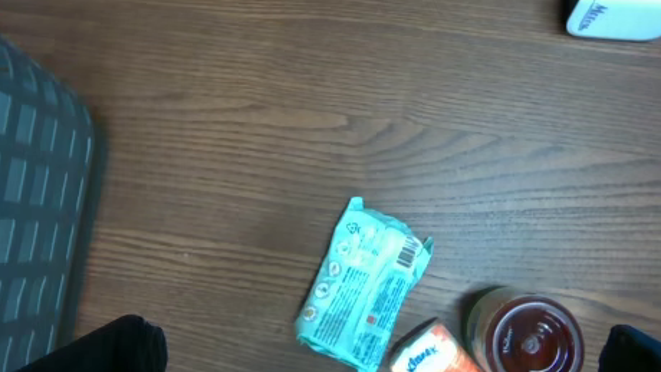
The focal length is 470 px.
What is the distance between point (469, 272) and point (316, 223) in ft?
0.43

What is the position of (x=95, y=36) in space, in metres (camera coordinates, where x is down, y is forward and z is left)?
(-0.136, 0.443, 0.211)

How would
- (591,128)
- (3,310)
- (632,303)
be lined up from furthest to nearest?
(591,128) > (632,303) > (3,310)

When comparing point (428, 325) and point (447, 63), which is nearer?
point (428, 325)

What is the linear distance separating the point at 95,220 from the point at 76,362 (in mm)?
373

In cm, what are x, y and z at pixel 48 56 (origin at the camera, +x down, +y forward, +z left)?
(-11.7, 44.4, 25.3)

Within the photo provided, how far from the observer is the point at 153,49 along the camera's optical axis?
0.43 metres

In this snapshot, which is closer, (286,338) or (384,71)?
(286,338)

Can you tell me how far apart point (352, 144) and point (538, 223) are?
170 mm

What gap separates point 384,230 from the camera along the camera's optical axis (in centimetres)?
36.8

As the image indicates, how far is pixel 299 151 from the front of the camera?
1.332 feet

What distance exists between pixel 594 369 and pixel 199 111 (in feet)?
1.29

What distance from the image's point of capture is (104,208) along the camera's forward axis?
0.42m

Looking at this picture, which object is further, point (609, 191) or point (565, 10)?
point (565, 10)

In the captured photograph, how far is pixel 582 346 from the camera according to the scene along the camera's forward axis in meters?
0.28

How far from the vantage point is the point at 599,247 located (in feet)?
1.20

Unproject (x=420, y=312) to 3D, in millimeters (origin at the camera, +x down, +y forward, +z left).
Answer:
(103, 375, -73)

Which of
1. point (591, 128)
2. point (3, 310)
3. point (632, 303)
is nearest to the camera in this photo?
point (3, 310)

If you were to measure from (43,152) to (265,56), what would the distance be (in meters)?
0.19

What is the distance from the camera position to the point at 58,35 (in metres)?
0.45

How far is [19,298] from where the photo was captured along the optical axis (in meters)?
0.32

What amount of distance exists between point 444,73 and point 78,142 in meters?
0.30

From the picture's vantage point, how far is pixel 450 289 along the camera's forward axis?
0.38m
